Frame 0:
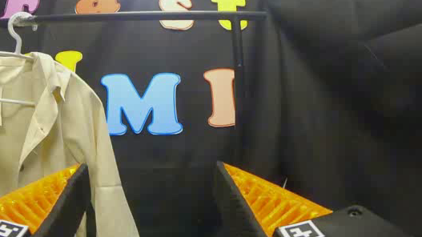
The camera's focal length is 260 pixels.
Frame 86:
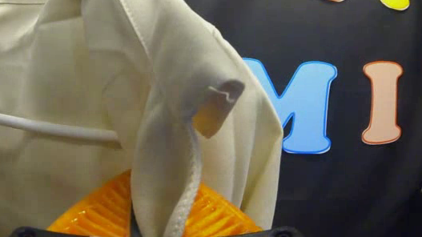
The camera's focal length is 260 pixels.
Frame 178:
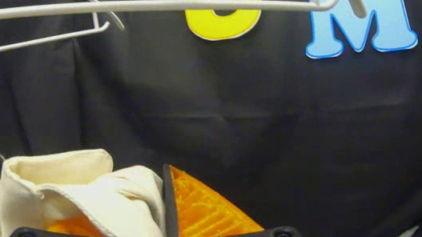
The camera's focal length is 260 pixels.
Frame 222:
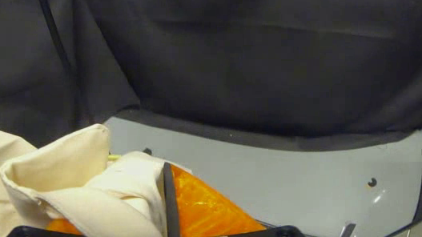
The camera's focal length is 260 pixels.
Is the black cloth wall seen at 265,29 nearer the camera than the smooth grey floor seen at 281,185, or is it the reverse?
The black cloth wall
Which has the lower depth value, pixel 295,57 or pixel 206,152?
Pixel 295,57
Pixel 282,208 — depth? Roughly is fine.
829mm
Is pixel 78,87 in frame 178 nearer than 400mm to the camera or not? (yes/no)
No
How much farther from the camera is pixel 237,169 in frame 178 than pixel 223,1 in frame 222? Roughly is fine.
141mm
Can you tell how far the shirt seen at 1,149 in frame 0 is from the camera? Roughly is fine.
391mm
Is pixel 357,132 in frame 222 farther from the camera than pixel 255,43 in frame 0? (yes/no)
No
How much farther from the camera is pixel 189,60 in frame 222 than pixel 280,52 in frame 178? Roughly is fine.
166mm
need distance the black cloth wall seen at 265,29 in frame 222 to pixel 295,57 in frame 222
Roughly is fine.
149mm
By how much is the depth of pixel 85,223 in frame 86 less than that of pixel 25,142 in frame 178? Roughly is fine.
794mm
